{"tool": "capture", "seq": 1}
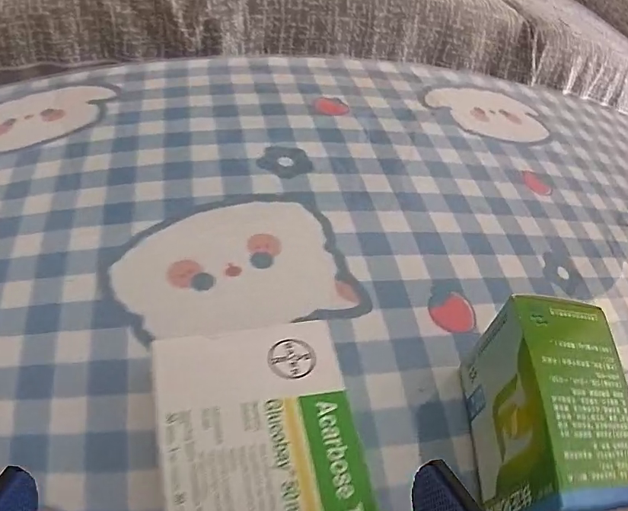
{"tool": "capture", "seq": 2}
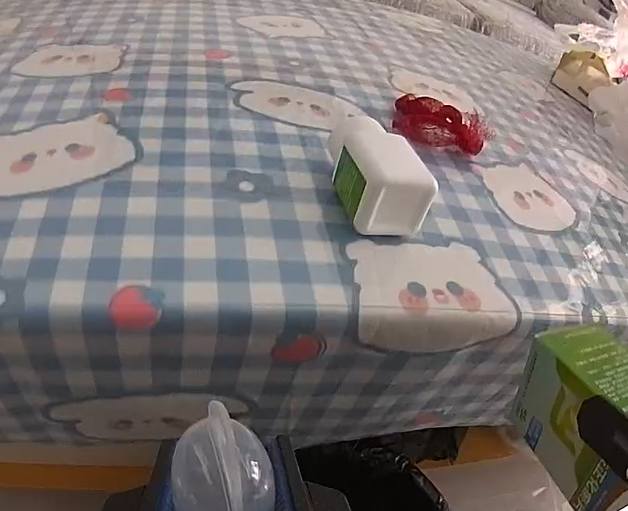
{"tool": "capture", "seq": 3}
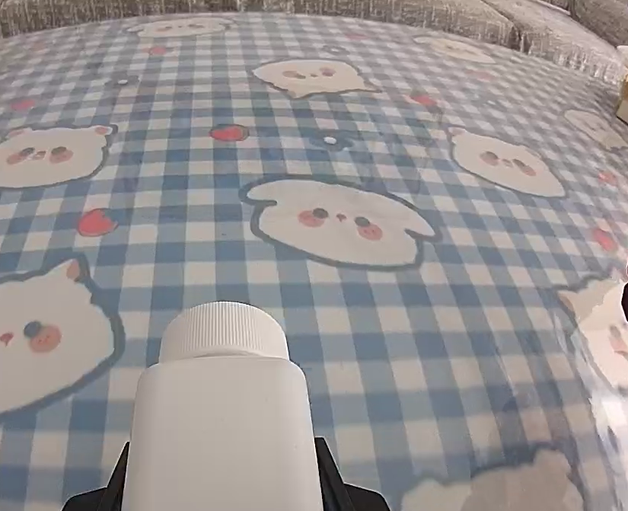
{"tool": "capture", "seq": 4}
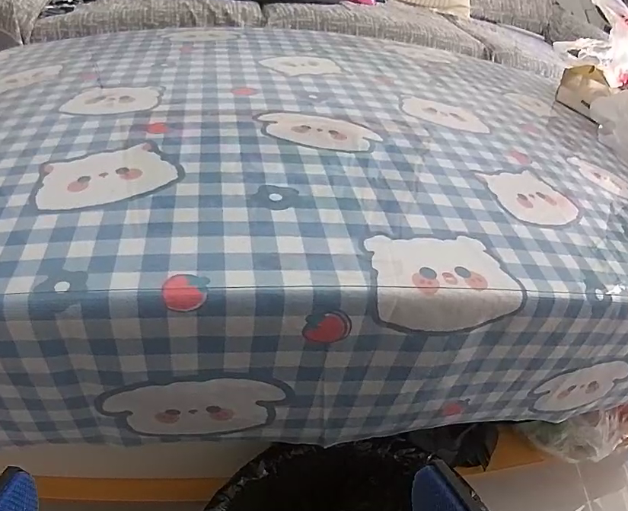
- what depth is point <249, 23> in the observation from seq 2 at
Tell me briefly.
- Somewhere near 46.7 cm.
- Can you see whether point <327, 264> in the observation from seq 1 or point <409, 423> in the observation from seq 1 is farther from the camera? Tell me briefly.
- Farther: point <327, 264> in the observation from seq 1
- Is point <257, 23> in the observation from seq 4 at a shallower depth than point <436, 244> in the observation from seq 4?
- no
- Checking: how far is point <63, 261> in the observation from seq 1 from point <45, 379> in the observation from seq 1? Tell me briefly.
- 5.9 cm
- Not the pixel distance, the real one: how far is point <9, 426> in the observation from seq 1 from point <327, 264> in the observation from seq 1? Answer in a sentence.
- My estimate is 14.7 cm.
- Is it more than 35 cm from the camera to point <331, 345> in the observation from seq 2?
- no
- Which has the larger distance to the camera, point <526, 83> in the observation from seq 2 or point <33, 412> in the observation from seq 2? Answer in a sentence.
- Point <526, 83> in the observation from seq 2 is the more distant one.
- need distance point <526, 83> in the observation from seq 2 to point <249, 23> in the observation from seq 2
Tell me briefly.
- Approximately 38.6 cm.
